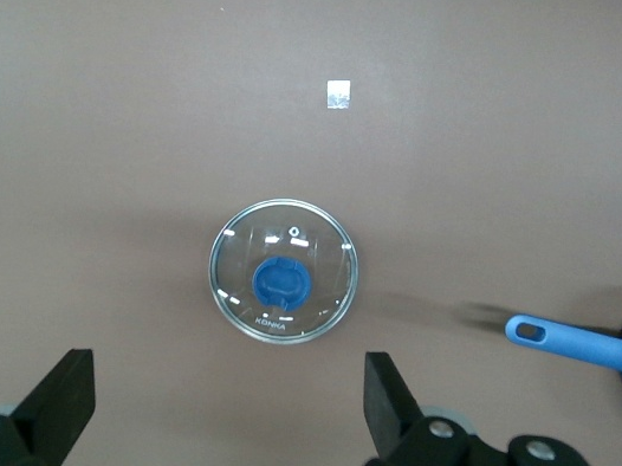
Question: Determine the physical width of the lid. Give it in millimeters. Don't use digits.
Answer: one hundred seventy millimetres

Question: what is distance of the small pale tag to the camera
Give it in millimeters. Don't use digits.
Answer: five hundred eight millimetres

